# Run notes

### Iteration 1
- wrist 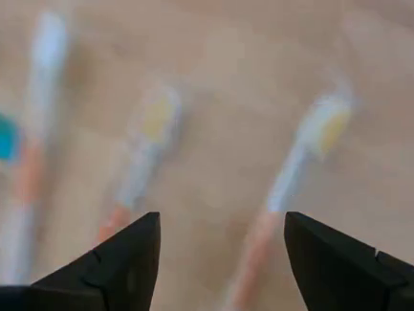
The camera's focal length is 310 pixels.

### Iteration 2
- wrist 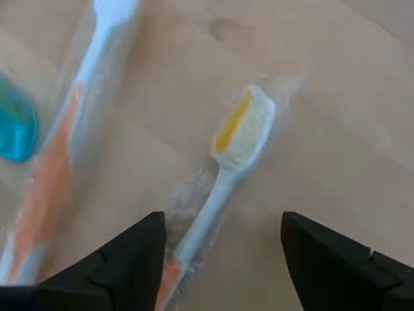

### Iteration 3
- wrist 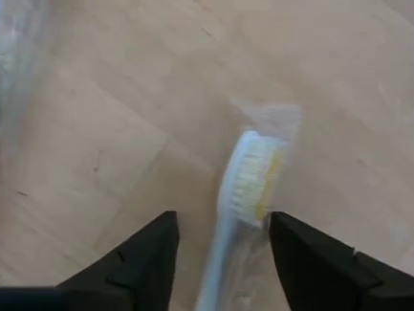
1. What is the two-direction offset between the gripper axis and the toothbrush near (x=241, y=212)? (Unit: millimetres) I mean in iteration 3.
5 mm to the right, 10 mm up.

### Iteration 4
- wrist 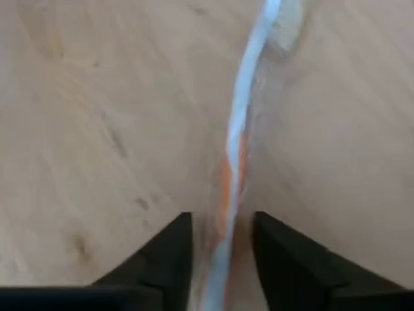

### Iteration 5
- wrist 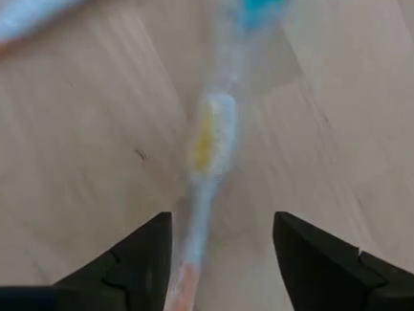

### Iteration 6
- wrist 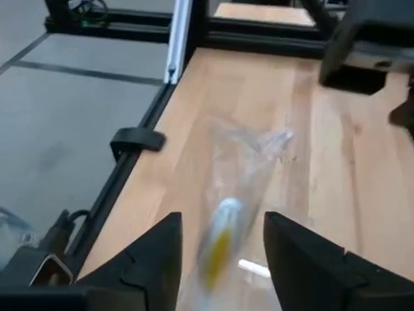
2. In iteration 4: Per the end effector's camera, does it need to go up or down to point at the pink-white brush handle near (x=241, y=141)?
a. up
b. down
a
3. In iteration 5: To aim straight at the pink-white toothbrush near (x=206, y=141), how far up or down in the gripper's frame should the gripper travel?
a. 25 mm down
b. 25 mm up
b
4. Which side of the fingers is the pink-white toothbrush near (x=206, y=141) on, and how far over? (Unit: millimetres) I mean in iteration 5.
5 mm to the left.
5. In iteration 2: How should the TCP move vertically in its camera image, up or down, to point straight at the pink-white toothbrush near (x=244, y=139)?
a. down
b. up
b
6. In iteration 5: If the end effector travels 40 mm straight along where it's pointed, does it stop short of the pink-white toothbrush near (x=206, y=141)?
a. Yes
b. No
b
